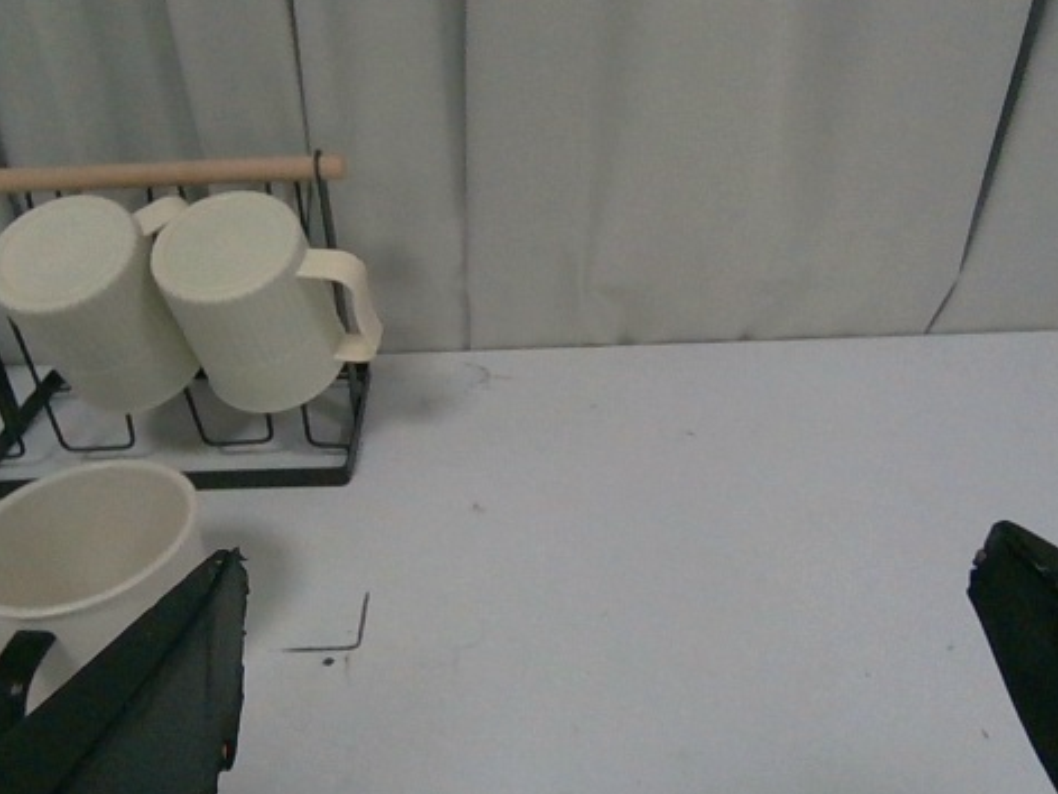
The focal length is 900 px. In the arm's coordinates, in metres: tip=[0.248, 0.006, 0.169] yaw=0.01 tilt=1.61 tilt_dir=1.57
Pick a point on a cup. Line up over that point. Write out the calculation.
Cup: pixel (77, 557)
Spot straight below the gripper: below the picture
Error right in the picture ≈ -0.209 m
Error up in the picture ≈ 0.239 m
Picture right, in the arm's axes = (cos(yaw), sin(yaw)) = (cos(0.01), sin(0.01)) = (1.000, 0.010)
Picture up, in the arm's axes = (-sin(yaw), cos(yaw)) = (-0.010, 1.000)
Move = error right × picture right + error up × picture up = -0.209 × (1.000, 0.010) + 0.239 × (-0.010, 1.000) = (-0.211, 0.237) m
Target = tip + move = (0.248, 0.006) + (-0.211, 0.237) = (0.037, 0.243) m
Distance to move = √((-0.211)² + 0.237²) = 0.317 m
Lined up already (within 0.02 m)? 0.317 ≥ 0.02, so no
